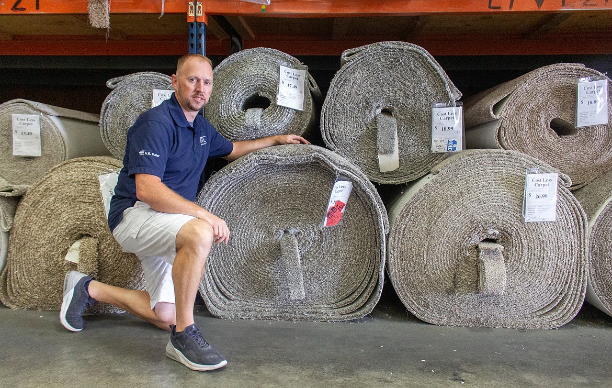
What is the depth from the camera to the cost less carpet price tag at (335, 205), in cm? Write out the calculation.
Edges: (344, 180), (330, 226)
Real size across the line of sight ≈ 15.5 cm
Apparent size = √((344 - 330)² + (226 - 180)²) = 48 px
Focal length ≈ 420 px
Depth = focal length × real size / apparent size = 420 × 15.5 / 48 = 135.6 cm
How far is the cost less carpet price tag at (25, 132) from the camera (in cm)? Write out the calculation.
Edges: (26, 114), (26, 156)
Real size across the line of sight ≈ 15.3 cm
Apparent size = 156 - 114 = 42 px
Depth = focal length × real size / apparent size = 420 × 15.3 / 42 = 153.0 cm
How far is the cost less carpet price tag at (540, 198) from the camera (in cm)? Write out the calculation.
Edges: (539, 168), (535, 221)
Real size across the line of sight ≈ 16.5 cm
Apparent size = √((539 - 535)² + (221 - 168)²) = 53 px
Depth = focal length × real size / apparent size = 420 × 16.5 / 53 = 130.8 cm
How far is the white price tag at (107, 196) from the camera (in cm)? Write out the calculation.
Edges: (107, 173), (107, 217)
Real size across the line of sight ≈ 14.8 cm
Apparent size = 217 - 173 = 44 px
Depth = focal length × real size / apparent size = 420 × 14.8 / 44 = 141.3 cm
